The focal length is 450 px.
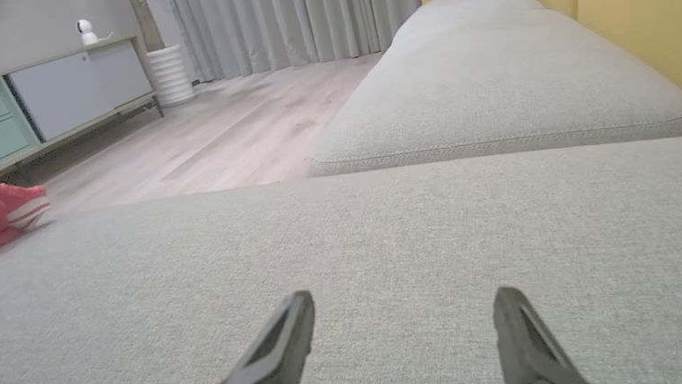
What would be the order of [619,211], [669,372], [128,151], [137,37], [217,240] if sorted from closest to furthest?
[669,372]
[619,211]
[217,240]
[128,151]
[137,37]

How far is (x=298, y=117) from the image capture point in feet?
7.789

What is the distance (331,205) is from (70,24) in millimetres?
3250

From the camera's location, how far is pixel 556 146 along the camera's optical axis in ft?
1.810

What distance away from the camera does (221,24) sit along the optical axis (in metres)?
4.014

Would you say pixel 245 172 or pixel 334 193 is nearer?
pixel 334 193

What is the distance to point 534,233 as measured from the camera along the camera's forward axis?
0.267 metres

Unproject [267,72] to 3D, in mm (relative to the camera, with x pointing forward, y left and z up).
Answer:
(4011, 592, 970)

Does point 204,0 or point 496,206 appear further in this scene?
point 204,0

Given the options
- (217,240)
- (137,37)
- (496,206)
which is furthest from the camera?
(137,37)

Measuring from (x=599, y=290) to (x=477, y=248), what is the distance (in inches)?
2.99

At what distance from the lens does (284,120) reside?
236.2 centimetres

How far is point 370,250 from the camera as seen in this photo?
11.50 inches

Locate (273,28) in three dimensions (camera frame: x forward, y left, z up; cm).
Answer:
(391.8, 52.0, 128.3)

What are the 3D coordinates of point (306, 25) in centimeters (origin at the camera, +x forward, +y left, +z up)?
(384.2, 25.6, 129.0)

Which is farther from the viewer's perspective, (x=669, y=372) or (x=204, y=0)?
(x=204, y=0)

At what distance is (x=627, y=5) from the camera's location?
3.053 feet

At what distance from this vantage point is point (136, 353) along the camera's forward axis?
0.257 meters

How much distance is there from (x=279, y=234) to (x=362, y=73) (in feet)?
9.290

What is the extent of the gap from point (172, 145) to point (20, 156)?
634mm

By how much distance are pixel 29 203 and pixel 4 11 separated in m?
2.686

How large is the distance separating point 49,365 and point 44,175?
2.542m

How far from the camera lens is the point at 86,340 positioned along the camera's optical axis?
0.283 m
